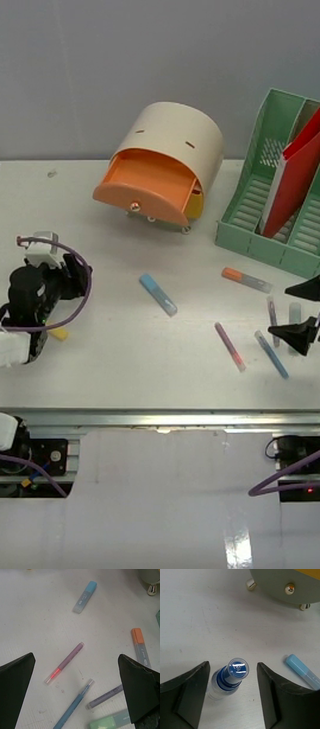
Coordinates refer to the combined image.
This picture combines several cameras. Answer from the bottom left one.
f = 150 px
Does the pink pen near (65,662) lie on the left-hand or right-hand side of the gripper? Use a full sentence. To line up with the pink pen near (65,662), the gripper must shift left.
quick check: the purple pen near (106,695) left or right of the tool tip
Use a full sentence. With respect to the fingers, the purple pen near (106,695) is located on the right.
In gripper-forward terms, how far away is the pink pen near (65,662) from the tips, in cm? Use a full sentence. The axial distance from the jaws to the pink pen near (65,662) is 8.4 cm.
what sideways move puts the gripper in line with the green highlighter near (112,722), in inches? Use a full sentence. The off-center distance of the green highlighter near (112,722) from the gripper centerline is 2.3 in to the right.
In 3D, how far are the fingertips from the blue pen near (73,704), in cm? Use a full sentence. From the fingertips, the distance to the blue pen near (73,704) comes to 16.5 cm.
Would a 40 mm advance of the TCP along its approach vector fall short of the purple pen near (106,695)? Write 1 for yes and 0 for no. 0
